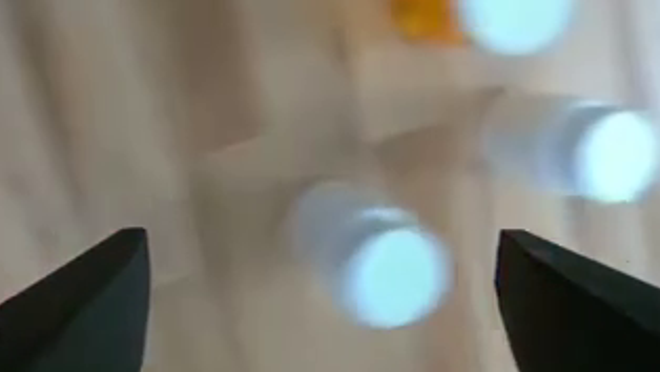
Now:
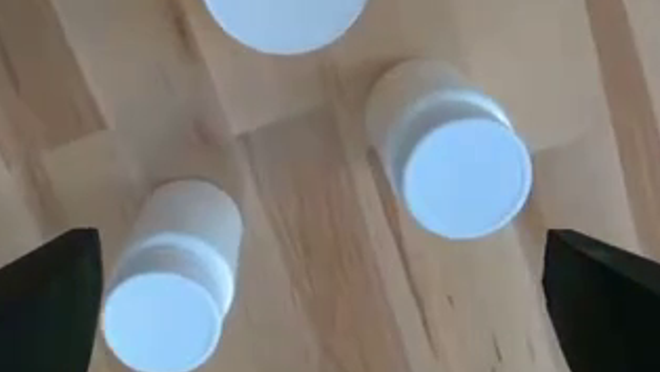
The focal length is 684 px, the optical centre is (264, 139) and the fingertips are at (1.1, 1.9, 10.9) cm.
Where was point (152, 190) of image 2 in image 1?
[304, 188]
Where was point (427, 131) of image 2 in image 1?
[591, 122]
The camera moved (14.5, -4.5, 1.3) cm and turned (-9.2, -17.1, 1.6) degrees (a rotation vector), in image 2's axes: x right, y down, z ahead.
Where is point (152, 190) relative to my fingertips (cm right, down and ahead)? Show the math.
Same point in image 1: (304, 188)
Lens distortion: small
Without the rotation = (304, 188) rotated by (9.2, 17.1, -1.6) degrees = (520, 72)
Shift in x = 520 - 152 = 368 px
Pixels from centre = 520 - 264 = 256 px
Depth = (focal length × move right - pixels from centre × move ahead) / shift = (684 × 14.5 - 256 × 1.3) / 368 = (9918 - 332.8) / 368 = 9585.2 / 368 = 26.0 cm
Right of the camera = (x - centre x) × depth / focal length = (152 - 264) × 26.0 / 684 = -4.3 cm
Down from the camera = (y - centre y) × depth / focal length = (190 - 139) × 26.0 / 684 = 1.9 cm
From the fingertips = (right, down, depth) - fingertips = (-4.3, 1.9, 26.0) - (1.1, 1.9, 10.9) = (-5.4, 0.0, 15.1) cm
Would the fingertips close on that exact spot? no
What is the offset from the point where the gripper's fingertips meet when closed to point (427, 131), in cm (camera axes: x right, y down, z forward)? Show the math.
Same point in image 1: (591, 122)
Lens distortion: small
Without the rotation = (591, 122) rotated by (9.2, 17.1, -1.6) degrees = (903, -22)
Shift in x = 903 - 427 = 476 px
Pixels from centre = 903 - 264 = 639 px
Depth = (focal length × move right - pixels from centre × move ahead) / shift = (684 × 14.5 - 639 × 1.3) / 476 = (9918 - 830.7) / 476 = 9087.3 / 476 = 19.1 cm
Right of the camera = (x - centre x) × depth / focal length = (427 - 264) × 19.1 / 684 = 4.6 cm
Down from the camera = (y - centre y) × depth / focal length = (131 - 139) × 19.1 / 684 = -0.2 cm
From the fingertips = (right, down, depth) - fingertips = (4.6, -0.2, 19.1) - (1.1, 1.9, 10.9) = (3.5, -2.1, 8.2) cm
Would the fingertips close on that exact spot? no
